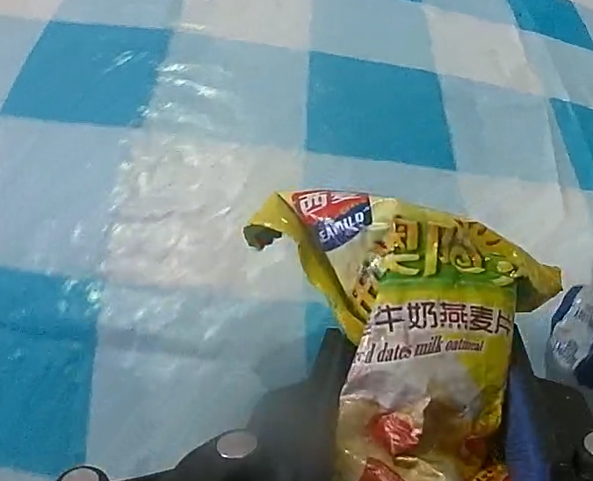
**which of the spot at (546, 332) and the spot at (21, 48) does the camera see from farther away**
the spot at (21, 48)

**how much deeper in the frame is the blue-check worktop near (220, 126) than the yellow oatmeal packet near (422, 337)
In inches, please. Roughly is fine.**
4 in

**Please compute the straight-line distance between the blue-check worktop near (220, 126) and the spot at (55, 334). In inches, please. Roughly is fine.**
3 in

